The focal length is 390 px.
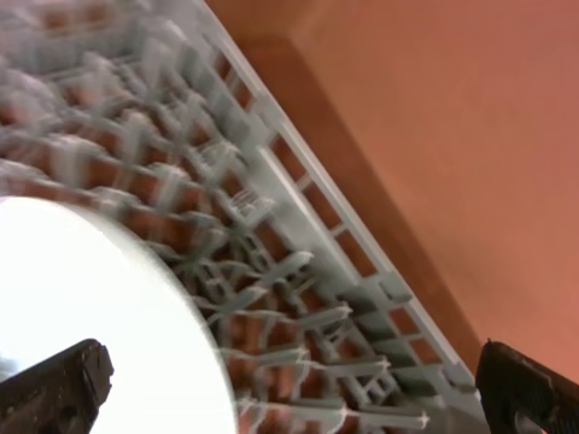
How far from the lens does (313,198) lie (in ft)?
1.17

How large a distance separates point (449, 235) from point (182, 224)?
1.014 feet

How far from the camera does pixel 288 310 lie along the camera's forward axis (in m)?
0.36

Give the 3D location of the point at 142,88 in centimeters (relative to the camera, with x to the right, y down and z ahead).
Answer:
(-13.7, -12.0, 36.5)

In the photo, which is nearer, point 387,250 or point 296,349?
point 296,349

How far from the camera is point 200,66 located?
380 millimetres

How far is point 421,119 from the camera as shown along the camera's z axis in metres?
0.44

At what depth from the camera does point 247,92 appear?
35.5 centimetres

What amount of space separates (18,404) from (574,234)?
443 millimetres

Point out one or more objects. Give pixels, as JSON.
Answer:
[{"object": "darker band", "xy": [392, 205]}]

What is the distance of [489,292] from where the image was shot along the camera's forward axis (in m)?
0.46

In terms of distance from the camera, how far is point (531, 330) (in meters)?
0.44

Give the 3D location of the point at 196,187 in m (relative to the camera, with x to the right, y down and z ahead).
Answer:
(-0.088, -0.028, 0.368)

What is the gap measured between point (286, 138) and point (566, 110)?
248mm

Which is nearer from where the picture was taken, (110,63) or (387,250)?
(110,63)

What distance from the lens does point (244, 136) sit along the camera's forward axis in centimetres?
38.0

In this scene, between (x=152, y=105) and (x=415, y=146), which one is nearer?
(x=152, y=105)

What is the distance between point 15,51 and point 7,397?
328 mm
